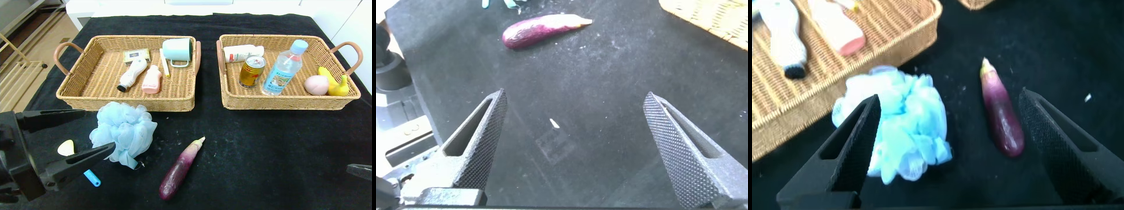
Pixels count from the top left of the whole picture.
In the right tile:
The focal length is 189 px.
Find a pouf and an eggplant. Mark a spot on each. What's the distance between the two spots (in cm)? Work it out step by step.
Pouf: pixel (897, 126), depth ≈ 19.0 cm
Eggplant: pixel (1002, 113), depth ≈ 27.9 cm
Difference in the image plane ≈ 13.8 cm
Depth difference = 27.9 - 19.0 = 8.9 cm
Total distance = √(difference in the image plane² + depth difference²) = √(13.8² + 8.9²) = 16.4 cm
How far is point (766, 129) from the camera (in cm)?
23.3
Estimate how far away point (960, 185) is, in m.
0.27
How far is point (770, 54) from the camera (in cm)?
30.9
